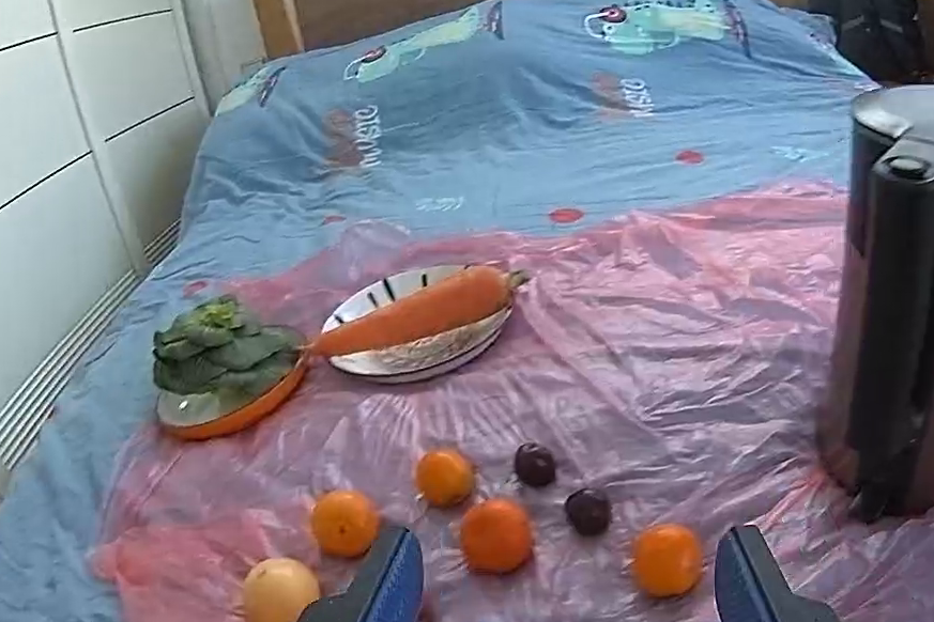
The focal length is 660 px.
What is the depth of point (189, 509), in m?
0.446
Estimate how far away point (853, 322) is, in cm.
34.8
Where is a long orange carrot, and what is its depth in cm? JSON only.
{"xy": [473, 294], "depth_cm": 59.0}
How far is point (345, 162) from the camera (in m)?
1.154
